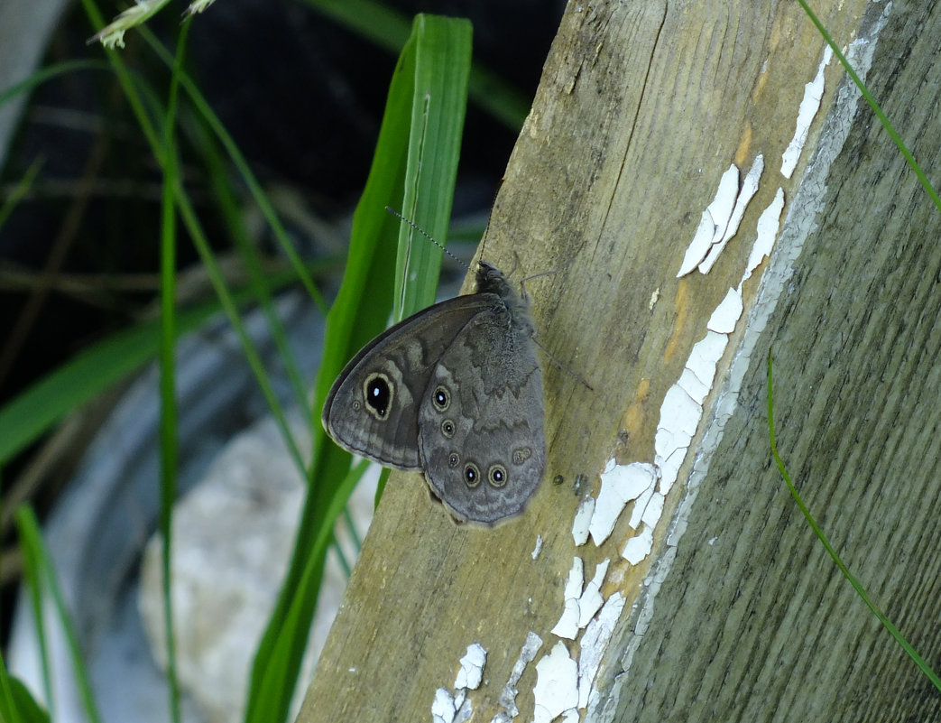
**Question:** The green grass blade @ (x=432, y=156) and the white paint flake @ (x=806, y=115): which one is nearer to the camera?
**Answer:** The white paint flake.

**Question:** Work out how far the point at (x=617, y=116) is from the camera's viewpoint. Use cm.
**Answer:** 14.3 cm.

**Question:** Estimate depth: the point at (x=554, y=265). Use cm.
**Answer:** 14.9 cm.

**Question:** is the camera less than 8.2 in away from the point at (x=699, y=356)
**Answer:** Yes.

